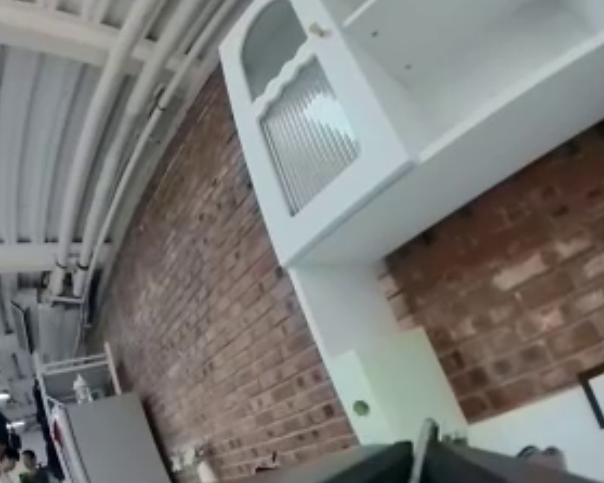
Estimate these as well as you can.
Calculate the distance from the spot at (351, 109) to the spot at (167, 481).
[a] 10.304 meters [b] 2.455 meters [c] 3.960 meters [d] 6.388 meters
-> b
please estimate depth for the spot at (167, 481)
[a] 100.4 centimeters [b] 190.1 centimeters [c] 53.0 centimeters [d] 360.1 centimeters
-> b
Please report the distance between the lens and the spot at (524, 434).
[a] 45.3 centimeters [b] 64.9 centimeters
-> a
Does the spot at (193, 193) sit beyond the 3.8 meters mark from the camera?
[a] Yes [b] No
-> b
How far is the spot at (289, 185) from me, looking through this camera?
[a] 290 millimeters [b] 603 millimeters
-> b
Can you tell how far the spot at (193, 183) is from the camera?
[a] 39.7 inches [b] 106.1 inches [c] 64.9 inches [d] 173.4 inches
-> c
